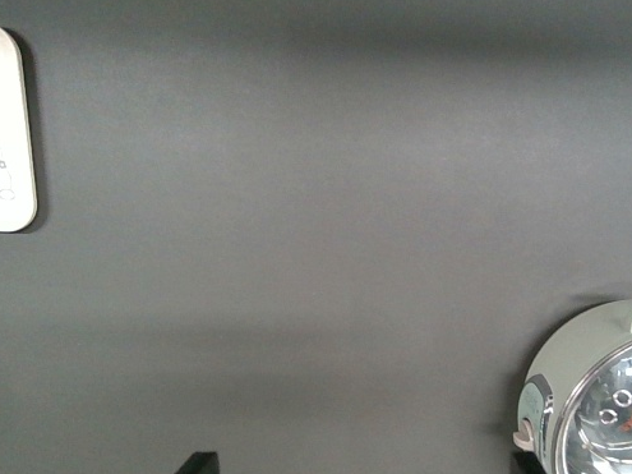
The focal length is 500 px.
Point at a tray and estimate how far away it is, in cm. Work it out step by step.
Position in the image: (3, 127)
Edges: (7, 31), (7, 231)
Apparent span = 231 − 31 = 200 px
Physical span ≈ 21.4 cm
Distance = focal length × physical span / apparent span = 500 × 21.4 / 200 = 53.5 cm
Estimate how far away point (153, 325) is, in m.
0.583
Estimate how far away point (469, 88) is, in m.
0.524
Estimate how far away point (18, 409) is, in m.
0.608
